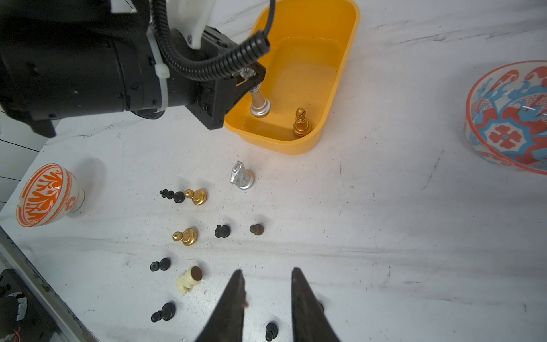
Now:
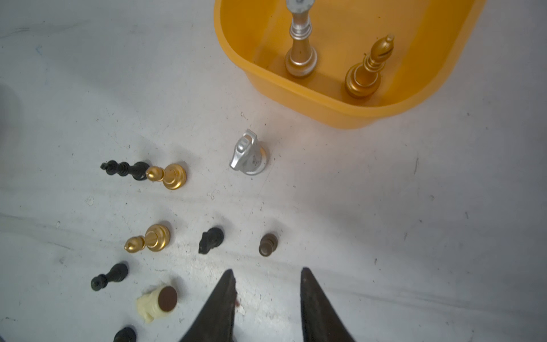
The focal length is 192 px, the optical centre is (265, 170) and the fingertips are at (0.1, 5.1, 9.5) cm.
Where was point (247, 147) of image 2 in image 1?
[238, 169]
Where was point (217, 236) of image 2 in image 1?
[226, 229]
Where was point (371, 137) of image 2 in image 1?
[313, 157]
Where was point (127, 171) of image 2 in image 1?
[172, 196]
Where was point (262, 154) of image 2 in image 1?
[250, 176]
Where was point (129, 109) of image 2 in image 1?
[172, 162]
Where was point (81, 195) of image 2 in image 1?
[141, 218]
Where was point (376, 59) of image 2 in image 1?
[299, 117]
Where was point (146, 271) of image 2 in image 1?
[182, 261]
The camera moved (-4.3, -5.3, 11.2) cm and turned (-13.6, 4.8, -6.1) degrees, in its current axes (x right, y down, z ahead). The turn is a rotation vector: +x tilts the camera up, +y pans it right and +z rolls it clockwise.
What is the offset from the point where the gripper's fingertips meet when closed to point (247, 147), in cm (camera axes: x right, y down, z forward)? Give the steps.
In image 1: (238, 169)
Lens distortion: small
Without the rotation = (238, 169) rotated by (13.6, -4.8, 6.1) degrees = (223, 118)
Shift in y = 118 - 147 = -29 px
Pixels from centre = 118 - 170 = -52 px
Depth = (focal length * move down - pixels from centre * move ahead) / shift = (192 * (-5.3) - (-52) * 11.2) / (-29) = (-1017.6 - (-582.4)) / (-29) = -435.2 / (-29) = 15.0 cm
Right of the camera = (x - centre x) * depth / focal length = (247 - 265) * 15.0 / 192 = -1.4 cm
Down from the camera = (y - centre y) * depth / focal length = (147 - 170) * 15.0 / 192 = -1.8 cm
From the fingertips = (right, down, depth) - fingertips = (-1.4, -1.8, 15.0) - (0.1, 5.1, 9.5) = (-1.5, -6.9, 5.5) cm
Between the fingers? no
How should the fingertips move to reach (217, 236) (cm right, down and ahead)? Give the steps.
In image 1: (226, 229)
Lens distortion: small
Without the rotation = (226, 229) rotated by (13.6, -4.8, 6.1) degrees = (207, 177)
Shift in y = 177 - 236 = -59 px
Pixels from centre = 177 - 170 = 7 px
Depth = (focal length * move down - pixels from centre * move ahead) / shift = (192 * (-5.3) - 7 * 11.2) / (-59) = (-1017.6 - 78.4) / (-59) = -1096 / (-59) = 18.6 cm
Right of the camera ~ -4.7 cm
Down from the camera ~ 6.0 cm
From the fingertips = (right, down, depth) - fingertips = (-4.7, 6.0, 18.6) - (0.1, 5.1, 9.5) = (-4.8, 0.9, 9.1) cm
Between the fingers? no
